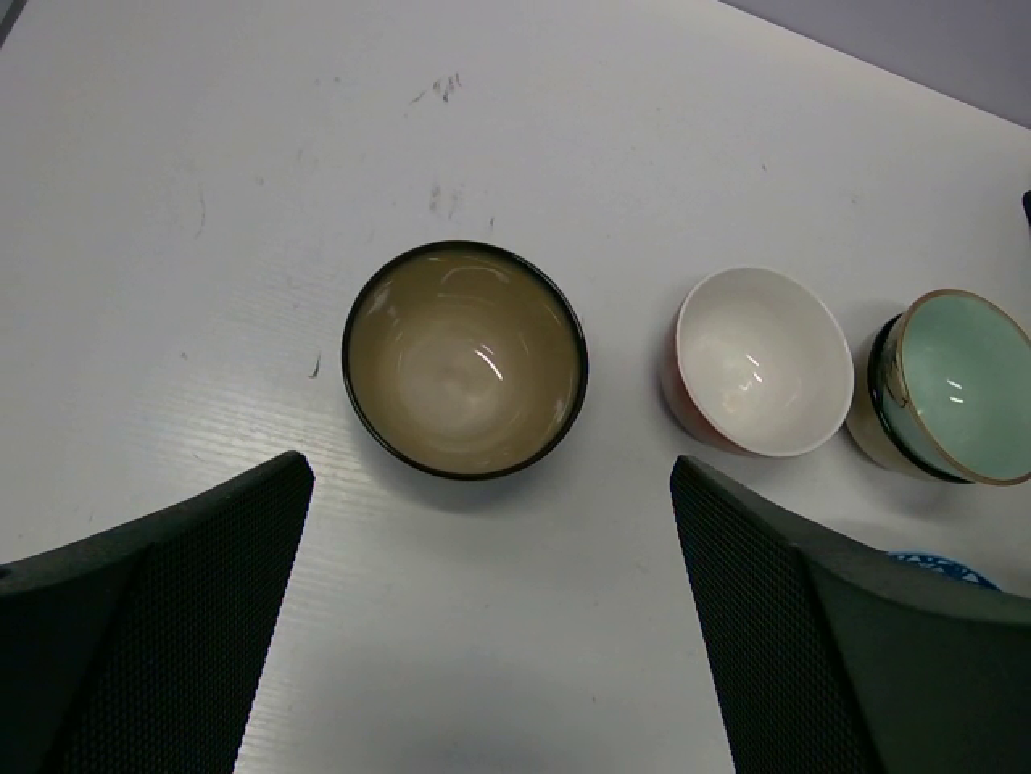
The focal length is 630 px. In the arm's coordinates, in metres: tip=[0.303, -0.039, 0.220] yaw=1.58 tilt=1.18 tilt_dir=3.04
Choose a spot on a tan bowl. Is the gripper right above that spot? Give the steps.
Tan bowl: pixel (463, 353)
Going straight down, the gripper lands at: (402, 528)
Gap right in the picture ≈ 0.027 m
Gap up in the picture ≈ 0.097 m
Picture right, in the arm's axes = (cos(yaw), sin(yaw)) = (cos(1.58), sin(1.58)) = (-0.009, 1.000)
Picture up, in the arm's axes = (-sin(yaw), cos(yaw)) = (-1.000, -0.009)
Move = gap right × picture right + gap up × picture up = 0.027 × (-0.009, 1.000) + 0.097 × (-1.000, -0.009) = (-0.097, 0.026) m
Goal = tip + move = (0.303, -0.039) + (-0.097, 0.026) = (0.206, -0.013) m
Length of the move = √((-0.097)² + 0.026²) = 0.100 m
Lined up (within 0.02 m)? 0.100 ≥ 0.02, so no
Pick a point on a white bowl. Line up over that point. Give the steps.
White bowl: pixel (761, 350)
Going straight down, the gripper lands at: (402, 528)
Gap right in the picture ≈ 0.221 m
Gap up in the picture ≈ 0.118 m
Picture right, in the arm's axes = (cos(yaw), sin(yaw)) = (cos(1.58), sin(1.58)) = (-0.009, 1.000)
Picture up, in the arm's axes = (-sin(yaw), cos(yaw)) = (-1.000, -0.009)
Move = gap right × picture right + gap up × picture up = 0.221 × (-0.009, 1.000) + 0.118 × (-1.000, -0.009) = (-0.120, 0.220) m
Goal = tip + move = (0.303, -0.039) + (-0.120, 0.220) = (0.183, 0.181) m
Length of the move = √((-0.120)² + 0.220²) = 0.251 m
Lined up already (within 0.02 m)? 0.251 ≥ 0.02, so no
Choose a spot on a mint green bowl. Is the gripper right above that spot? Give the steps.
Mint green bowl: pixel (954, 366)
Going straight down, the gripper lands at: (402, 528)
Gap right in the picture ≈ 0.350 m
Gap up in the picture ≈ 0.112 m
Picture right, in the arm's axes = (cos(yaw), sin(yaw)) = (cos(1.58), sin(1.58)) = (-0.009, 1.000)
Picture up, in the arm's axes = (-sin(yaw), cos(yaw)) = (-1.000, -0.009)
Move = gap right × picture right + gap up × picture up = 0.350 × (-0.009, 1.000) + 0.112 × (-1.000, -0.009) = (-0.115, 0.349) m
Goal = tip + move = (0.303, -0.039) + (-0.115, 0.349) = (0.188, 0.310) m
Length of the move = √((-0.115)² + 0.349²) = 0.367 m
Lined up (within 0.02 m)? 0.367 ≥ 0.02, so no
